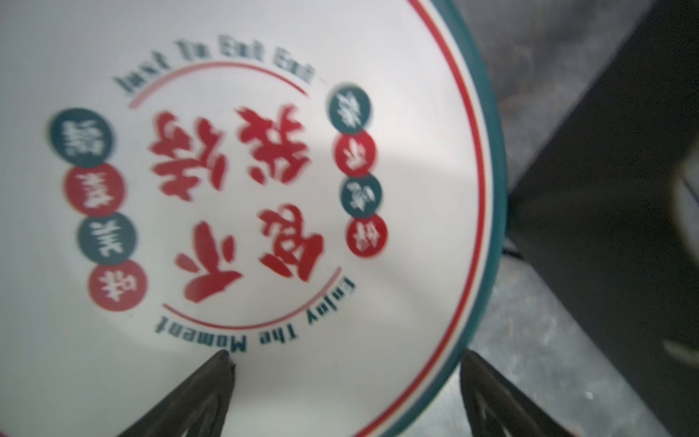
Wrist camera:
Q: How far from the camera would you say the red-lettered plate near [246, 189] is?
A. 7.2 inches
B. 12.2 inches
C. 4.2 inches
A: C
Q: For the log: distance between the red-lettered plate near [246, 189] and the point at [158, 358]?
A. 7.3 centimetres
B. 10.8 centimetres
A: A
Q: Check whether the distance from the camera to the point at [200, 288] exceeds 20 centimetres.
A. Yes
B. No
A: B
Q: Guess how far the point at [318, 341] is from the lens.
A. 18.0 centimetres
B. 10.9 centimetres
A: B
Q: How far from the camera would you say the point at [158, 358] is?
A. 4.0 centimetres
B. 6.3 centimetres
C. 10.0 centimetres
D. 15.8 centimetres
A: C
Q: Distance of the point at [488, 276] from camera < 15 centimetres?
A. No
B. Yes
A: B
